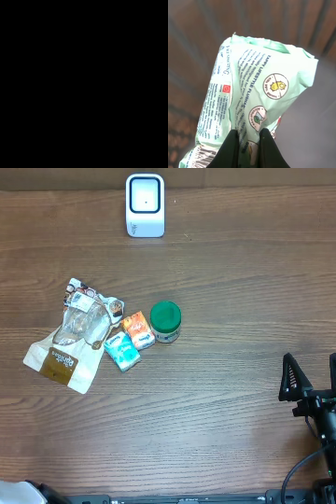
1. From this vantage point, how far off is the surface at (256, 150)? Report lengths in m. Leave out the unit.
0.07
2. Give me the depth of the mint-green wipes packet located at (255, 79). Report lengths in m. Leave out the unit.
0.08
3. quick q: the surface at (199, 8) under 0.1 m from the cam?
No
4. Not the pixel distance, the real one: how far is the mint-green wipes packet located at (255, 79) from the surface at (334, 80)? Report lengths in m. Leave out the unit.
0.25
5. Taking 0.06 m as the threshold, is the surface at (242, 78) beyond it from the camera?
Yes
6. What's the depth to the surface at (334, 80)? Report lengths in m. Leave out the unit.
0.28
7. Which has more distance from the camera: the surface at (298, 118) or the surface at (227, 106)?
surface at (298, 118)
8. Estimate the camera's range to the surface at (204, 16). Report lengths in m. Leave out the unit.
0.20
